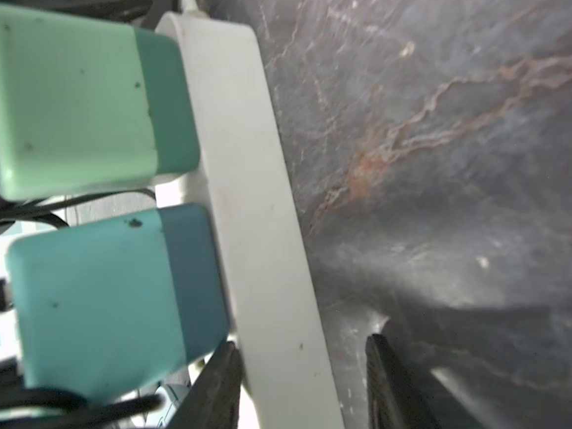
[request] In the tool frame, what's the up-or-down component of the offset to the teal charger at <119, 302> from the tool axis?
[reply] About 2.9 centimetres up.
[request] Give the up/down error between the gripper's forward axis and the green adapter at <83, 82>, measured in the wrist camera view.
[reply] Target offset 7.2 centimetres up.
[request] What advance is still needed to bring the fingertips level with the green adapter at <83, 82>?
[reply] About 1.9 centimetres.
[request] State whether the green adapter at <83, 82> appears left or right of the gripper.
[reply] The answer is left.
